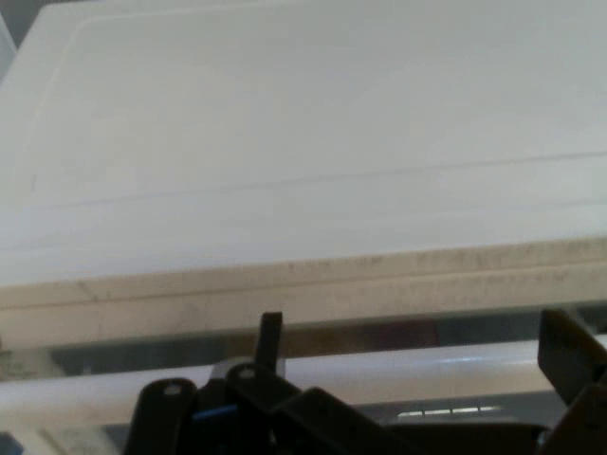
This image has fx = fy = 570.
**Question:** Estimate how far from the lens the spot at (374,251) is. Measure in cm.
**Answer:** Approx. 26.6 centimetres.

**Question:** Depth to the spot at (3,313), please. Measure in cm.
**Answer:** Approx. 28.2 centimetres.

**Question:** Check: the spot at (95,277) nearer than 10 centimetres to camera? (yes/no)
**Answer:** No.

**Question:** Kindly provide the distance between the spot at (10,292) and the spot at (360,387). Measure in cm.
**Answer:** Approx. 17.0 centimetres.

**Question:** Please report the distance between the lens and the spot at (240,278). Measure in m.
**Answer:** Approx. 0.272 metres.

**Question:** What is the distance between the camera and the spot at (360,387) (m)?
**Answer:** Approx. 0.234 metres.

